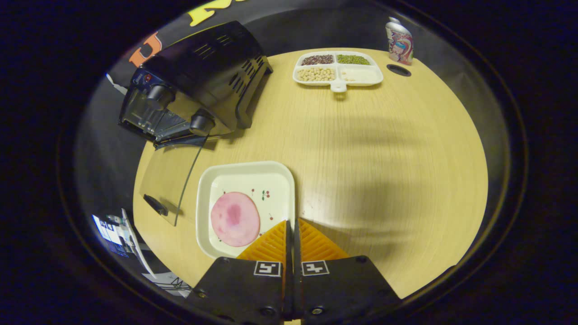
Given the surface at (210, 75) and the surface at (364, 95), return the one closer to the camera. surface at (210, 75)
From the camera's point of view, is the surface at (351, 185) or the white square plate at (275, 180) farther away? white square plate at (275, 180)
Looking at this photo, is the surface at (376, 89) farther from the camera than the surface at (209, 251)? yes
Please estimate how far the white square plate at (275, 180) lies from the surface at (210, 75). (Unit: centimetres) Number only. 17
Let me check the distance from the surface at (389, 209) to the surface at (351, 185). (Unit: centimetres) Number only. 5
